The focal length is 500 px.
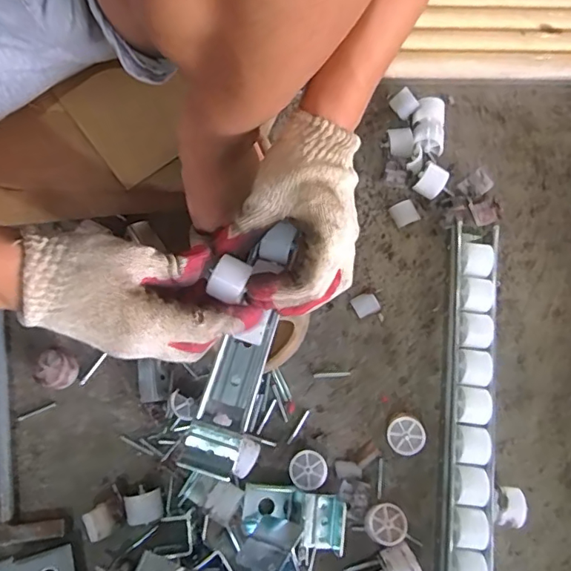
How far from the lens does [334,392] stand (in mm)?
500

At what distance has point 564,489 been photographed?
0.487 m

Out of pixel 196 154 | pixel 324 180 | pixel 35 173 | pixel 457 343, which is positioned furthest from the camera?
pixel 35 173

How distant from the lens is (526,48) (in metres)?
0.576

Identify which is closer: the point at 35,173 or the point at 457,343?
the point at 457,343

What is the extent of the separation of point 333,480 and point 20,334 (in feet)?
1.132

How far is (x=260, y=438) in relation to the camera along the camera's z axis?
486 mm

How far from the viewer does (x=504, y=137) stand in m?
0.573

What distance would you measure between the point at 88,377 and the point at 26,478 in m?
0.110

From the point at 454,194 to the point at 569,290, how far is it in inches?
6.21

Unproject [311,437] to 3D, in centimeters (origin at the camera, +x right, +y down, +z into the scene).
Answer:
(2.5, 15.0, 49.2)

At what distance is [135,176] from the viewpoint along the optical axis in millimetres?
522

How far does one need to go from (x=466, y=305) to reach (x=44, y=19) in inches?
17.35

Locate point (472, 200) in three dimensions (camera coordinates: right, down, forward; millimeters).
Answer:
(203, -92, 540)

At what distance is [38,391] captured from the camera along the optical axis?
49.5cm

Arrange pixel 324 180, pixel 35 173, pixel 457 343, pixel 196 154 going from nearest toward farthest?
pixel 324 180, pixel 196 154, pixel 457 343, pixel 35 173

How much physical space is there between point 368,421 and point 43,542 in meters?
0.325

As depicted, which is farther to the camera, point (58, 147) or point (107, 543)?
point (58, 147)

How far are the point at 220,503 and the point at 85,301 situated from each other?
23.5 centimetres

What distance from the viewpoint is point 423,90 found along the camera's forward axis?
56.9 cm

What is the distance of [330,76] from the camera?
344 millimetres

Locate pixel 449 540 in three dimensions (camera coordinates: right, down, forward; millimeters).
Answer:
(147, 228, 445)

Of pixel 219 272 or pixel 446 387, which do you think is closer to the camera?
pixel 219 272
